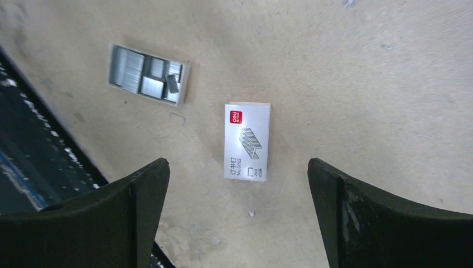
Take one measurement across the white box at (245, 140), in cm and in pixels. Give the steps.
Physical span ≈ 3.0 cm
Opposite edges: (225, 140), (268, 142)
Span in pixels = √((268 - 225)² + (142 - 140)²) = 43 px
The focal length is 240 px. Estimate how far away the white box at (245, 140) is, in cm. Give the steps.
Distance from the camera = focal length · physical span / span in pixels = 240 · 3.0 / 43 = 16.7 cm
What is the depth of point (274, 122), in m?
0.176
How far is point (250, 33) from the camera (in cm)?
16.1
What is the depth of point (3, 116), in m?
0.206
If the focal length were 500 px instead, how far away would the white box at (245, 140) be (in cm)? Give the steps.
Distance from the camera = focal length · physical span / span in pixels = 500 · 3.0 / 43 = 34.9 cm
